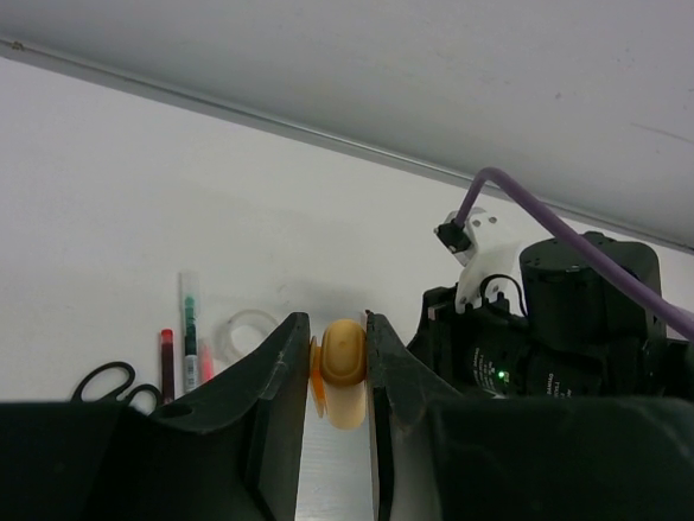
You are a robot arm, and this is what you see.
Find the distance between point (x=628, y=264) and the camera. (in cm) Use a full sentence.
Relative to the camera, point (x=628, y=264) sits at a depth of 24.1 cm.

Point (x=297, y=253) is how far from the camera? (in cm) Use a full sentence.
The camera sees point (x=297, y=253) at a depth of 47.9 cm.

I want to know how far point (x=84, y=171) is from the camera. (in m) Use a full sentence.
The camera is separated from point (x=84, y=171) by 0.439 m.

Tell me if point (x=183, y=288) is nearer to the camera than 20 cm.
Nope.

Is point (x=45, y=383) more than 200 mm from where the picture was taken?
Yep.

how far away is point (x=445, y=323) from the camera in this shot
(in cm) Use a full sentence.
Point (x=445, y=323) sits 33.4 cm from the camera.

